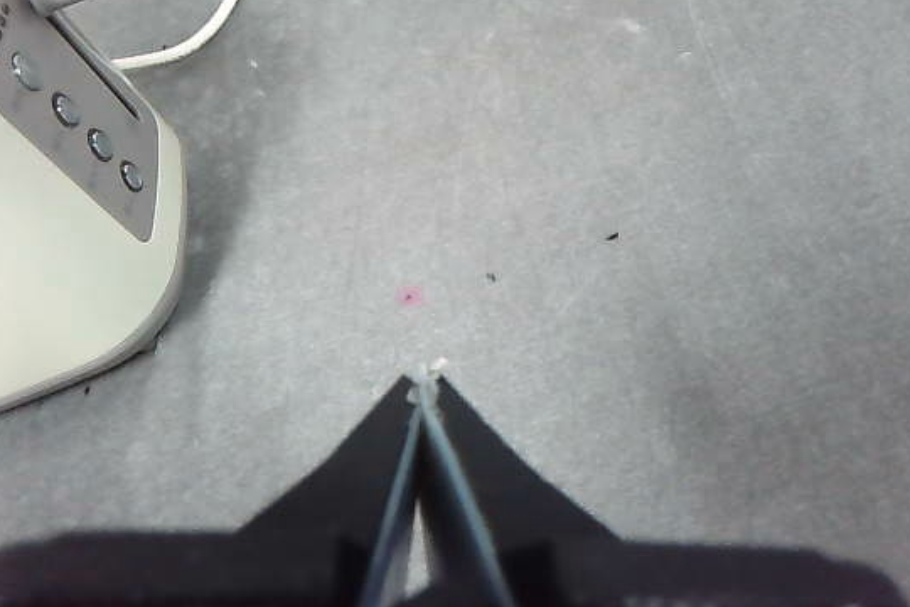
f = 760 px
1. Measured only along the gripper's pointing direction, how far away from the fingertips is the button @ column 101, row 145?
In the gripper's forward direction, the gap from the tips to the button @ column 101, row 145 measures 18.7 centimeters.
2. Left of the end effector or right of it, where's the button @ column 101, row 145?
For alignment with the button @ column 101, row 145, the direction of travel is left.
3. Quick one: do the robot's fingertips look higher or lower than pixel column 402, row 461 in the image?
In the image, the robot's fingertips appear higher than pixel column 402, row 461.
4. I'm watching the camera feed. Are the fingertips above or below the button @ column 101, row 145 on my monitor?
The fingertips appear below the button @ column 101, row 145 in the image.
